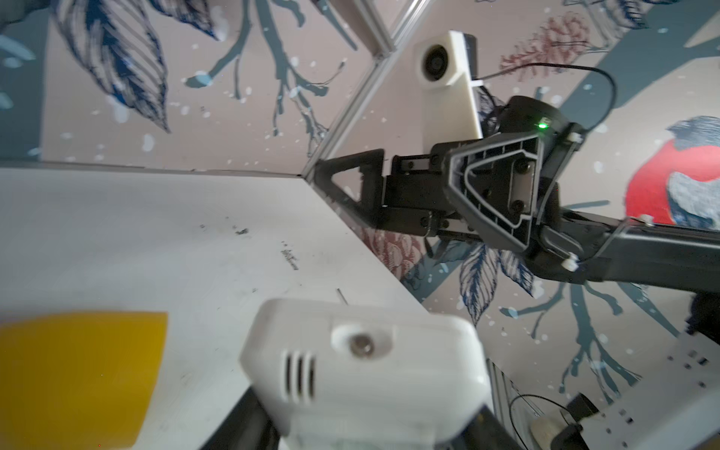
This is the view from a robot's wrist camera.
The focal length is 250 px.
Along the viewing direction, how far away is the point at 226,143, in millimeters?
529

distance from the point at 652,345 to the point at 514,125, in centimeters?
67.2

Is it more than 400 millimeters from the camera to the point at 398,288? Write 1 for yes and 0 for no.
1

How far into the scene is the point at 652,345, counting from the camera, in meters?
0.543

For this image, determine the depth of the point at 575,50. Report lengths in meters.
0.534

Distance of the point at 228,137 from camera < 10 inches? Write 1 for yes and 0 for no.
0

